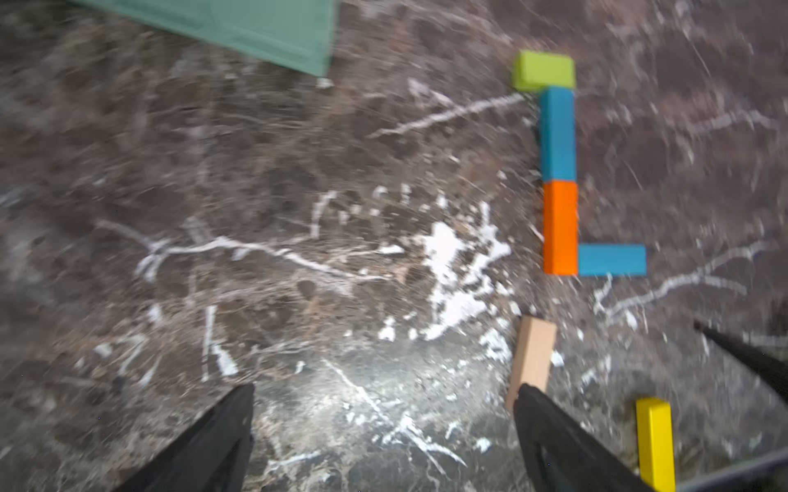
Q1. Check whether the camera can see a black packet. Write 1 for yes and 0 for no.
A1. 0

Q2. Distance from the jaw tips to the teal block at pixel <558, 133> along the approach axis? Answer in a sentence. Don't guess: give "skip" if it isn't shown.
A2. Along the tool axis, the teal block at pixel <558, 133> sits beyond the tool tip by 9.2 in.

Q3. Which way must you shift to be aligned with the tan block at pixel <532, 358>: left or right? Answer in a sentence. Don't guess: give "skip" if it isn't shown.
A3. In this image, the tan block at pixel <532, 358> sits on the gripper's right.

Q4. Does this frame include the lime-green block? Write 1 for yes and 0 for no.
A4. 1

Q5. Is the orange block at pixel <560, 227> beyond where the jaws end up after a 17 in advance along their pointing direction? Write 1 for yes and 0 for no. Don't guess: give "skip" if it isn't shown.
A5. 0

